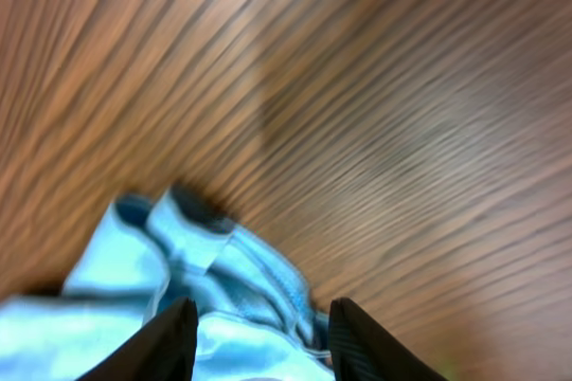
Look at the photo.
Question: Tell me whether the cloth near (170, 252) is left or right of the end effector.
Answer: left

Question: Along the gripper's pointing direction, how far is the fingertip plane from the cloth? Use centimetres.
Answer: 7.5

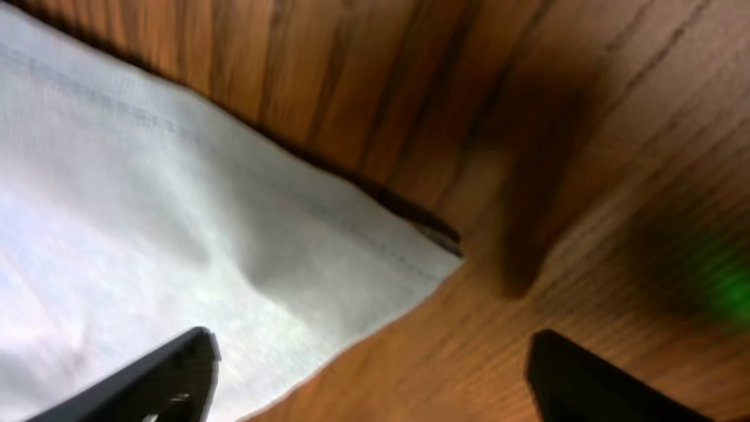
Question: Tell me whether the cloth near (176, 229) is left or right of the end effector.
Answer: left

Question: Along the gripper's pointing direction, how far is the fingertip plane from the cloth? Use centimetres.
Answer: 2.4

